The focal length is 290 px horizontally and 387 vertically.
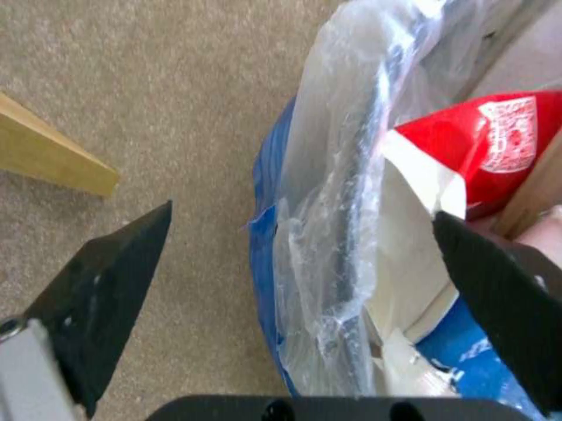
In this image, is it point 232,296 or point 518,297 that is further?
point 232,296

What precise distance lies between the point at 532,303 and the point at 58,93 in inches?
17.03

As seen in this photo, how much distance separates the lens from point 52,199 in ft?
1.058

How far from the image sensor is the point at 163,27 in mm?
353

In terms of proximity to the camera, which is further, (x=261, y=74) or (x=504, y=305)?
(x=261, y=74)

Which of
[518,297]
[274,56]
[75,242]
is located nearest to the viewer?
[518,297]

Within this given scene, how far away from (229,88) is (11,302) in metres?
0.306

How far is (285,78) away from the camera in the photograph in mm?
380

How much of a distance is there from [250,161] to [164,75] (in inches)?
5.18

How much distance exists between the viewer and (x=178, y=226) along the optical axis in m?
0.347

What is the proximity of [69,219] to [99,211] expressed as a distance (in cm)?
3.3

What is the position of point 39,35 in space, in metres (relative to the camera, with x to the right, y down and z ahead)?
(-0.283, -0.152, 0.330)

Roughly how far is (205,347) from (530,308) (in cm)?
33.3

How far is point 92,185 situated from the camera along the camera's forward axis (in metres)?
0.289

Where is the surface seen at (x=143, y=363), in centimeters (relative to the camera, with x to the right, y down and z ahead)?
(-16.2, 13.6, 33.3)

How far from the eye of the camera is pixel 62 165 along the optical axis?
229 mm

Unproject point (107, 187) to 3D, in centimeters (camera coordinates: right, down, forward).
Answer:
(-19.7, -1.8, 32.0)

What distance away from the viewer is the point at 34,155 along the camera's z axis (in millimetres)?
194

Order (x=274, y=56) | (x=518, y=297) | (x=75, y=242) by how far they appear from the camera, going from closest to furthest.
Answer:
(x=518, y=297), (x=75, y=242), (x=274, y=56)

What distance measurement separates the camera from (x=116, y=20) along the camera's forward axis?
1.129ft

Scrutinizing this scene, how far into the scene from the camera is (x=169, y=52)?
1.161ft

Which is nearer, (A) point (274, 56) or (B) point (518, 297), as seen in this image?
(B) point (518, 297)

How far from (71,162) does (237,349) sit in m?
0.233
